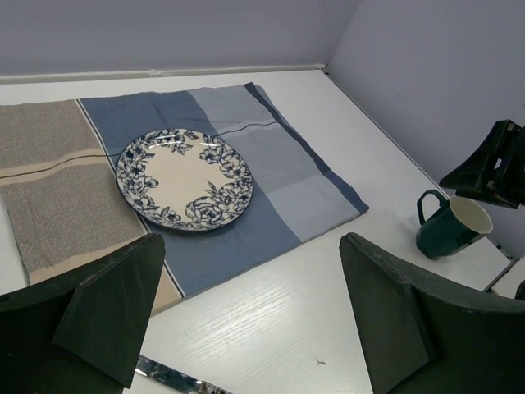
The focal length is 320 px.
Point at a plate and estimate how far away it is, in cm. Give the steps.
Pixel: (184, 177)
Endpoints: (117, 180), (253, 180)
Span in pixels = 253 - 117 = 136 px
True span: about 21.3 cm
Distance = focal length * true span / span in pixels = 320 * 21.3 / 136 = 50.1 cm
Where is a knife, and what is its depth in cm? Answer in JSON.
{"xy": [168, 377], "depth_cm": 35.3}
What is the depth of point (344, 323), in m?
0.462
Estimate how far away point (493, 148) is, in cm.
42.7
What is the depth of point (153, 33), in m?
0.646
